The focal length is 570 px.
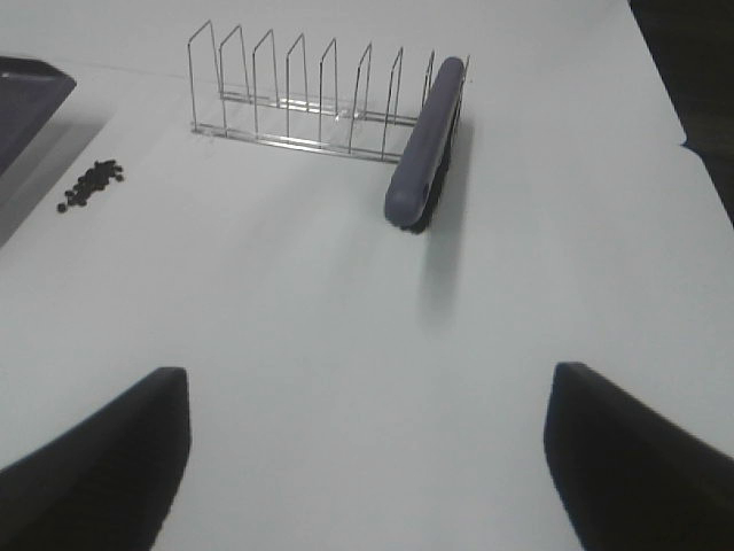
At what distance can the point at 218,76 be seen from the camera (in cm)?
73.4

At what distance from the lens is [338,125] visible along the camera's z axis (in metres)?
0.687

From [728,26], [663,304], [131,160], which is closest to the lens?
[663,304]

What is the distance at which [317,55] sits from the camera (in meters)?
0.806

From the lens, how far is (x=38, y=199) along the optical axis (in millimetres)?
557

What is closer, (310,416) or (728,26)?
(310,416)

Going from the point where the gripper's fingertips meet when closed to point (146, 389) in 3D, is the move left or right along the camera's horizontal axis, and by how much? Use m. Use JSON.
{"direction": "left", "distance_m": 0.039}

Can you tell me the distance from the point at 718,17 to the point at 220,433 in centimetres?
368.3

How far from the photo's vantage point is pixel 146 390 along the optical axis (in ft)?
0.331

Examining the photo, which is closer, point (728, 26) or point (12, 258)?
point (12, 258)

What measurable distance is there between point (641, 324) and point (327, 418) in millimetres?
283

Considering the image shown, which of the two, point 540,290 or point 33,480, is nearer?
point 33,480

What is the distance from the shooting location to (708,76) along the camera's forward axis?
8.688 ft

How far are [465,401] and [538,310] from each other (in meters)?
0.119

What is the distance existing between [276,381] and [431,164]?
0.202 metres

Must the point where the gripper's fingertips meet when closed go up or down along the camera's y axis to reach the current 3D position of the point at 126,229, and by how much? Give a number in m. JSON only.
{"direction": "up", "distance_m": 0.056}

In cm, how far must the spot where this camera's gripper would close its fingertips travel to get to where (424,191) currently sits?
30.4

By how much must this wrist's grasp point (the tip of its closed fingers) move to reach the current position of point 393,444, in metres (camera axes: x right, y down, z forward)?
(0.018, 0.101, 0.282)

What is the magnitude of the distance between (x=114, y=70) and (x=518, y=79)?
0.536 meters

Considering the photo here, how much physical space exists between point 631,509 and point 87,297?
1.552 ft

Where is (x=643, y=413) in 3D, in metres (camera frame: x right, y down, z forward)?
(0.044, 0.025, 0.092)

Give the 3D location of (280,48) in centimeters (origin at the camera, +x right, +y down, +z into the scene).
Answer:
(-12.2, -29.2, 81.2)

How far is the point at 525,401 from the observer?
0.434 meters

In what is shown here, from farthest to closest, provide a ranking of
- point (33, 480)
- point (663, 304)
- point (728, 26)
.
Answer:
point (728, 26) → point (663, 304) → point (33, 480)

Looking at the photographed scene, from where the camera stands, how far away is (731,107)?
8.057 ft

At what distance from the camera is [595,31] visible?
92.7cm

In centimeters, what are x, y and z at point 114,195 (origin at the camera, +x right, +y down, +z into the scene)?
(-24.9, -5.9, 56.9)
